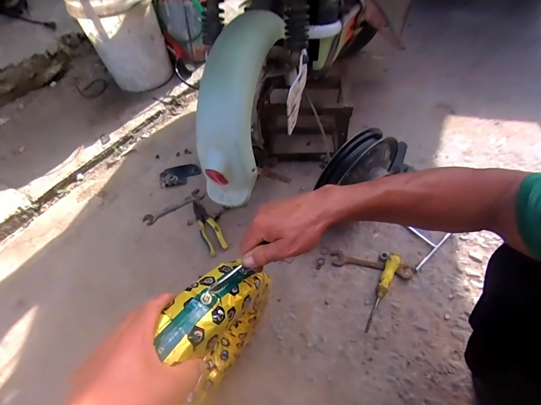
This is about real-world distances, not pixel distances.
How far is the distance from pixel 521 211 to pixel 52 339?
0.94 metres

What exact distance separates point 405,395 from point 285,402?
0.802 ft

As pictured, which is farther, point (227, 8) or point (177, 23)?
point (227, 8)

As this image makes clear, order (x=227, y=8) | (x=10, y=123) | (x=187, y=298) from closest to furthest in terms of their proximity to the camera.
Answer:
(x=187, y=298)
(x=10, y=123)
(x=227, y=8)

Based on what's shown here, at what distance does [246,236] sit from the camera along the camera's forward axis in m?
0.36

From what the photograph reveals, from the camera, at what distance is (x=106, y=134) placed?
1.12 metres

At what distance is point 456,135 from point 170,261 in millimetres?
1066

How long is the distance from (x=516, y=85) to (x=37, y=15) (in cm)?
213.2

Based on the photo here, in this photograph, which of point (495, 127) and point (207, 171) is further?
point (495, 127)

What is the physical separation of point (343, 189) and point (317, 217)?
0.05m

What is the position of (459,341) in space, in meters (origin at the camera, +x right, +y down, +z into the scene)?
(0.419, 0.310, 0.617)

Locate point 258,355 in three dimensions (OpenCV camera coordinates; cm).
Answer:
(-2.6, 33.5, 61.0)

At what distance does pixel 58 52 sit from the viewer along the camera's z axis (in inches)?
53.20

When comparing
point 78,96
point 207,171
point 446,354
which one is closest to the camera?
point 207,171

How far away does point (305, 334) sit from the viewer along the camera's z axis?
0.64 meters

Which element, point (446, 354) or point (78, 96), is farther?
point (78, 96)

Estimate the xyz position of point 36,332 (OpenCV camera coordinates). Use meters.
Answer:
(-0.576, 0.320, 0.683)

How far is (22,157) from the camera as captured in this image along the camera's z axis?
104.7cm

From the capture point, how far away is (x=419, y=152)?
3.141ft

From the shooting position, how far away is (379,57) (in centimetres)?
135.9

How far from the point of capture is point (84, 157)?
1041mm

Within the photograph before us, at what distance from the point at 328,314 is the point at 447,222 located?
1.309ft

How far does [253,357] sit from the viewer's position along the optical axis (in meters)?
0.61
